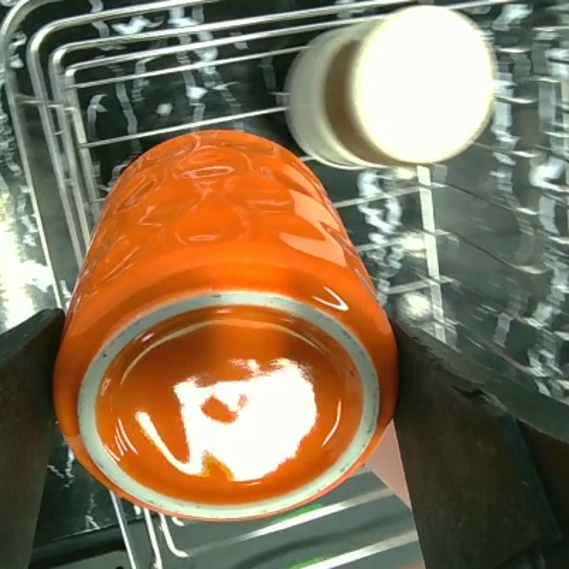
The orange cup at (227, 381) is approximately 7 centimeters in width.
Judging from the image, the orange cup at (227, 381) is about 11 centimeters long.
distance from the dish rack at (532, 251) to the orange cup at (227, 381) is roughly 35 centimeters
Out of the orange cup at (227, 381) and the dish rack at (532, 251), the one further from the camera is the dish rack.
